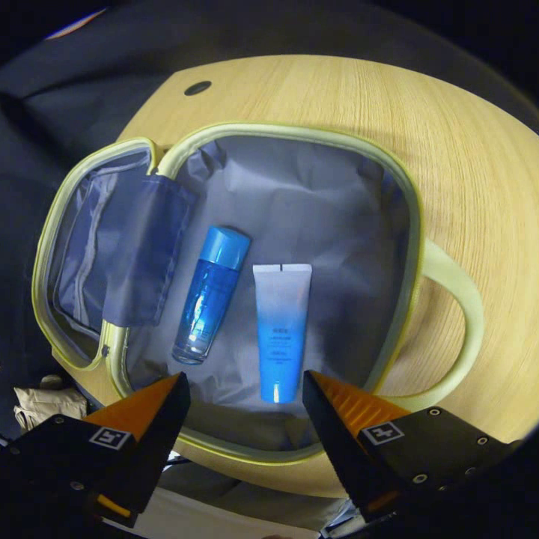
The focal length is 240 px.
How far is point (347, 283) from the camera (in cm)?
18.4
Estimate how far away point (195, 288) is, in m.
0.22
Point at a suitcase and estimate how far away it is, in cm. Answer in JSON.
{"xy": [297, 188], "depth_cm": 21.4}
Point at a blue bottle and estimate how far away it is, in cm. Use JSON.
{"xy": [209, 296], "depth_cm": 21.5}
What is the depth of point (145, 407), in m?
0.10
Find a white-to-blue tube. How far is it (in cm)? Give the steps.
Pixel: (281, 329)
Endpoints: (257, 334), (304, 333)
Size in the image = √((304 − 257)² + (334 − 333)²) = 47 px
Physical size ≈ 4.0 cm
Distance from the camera = focal length × physical size / size in the image = 240 × 4.0 / 47 = 20.4 cm
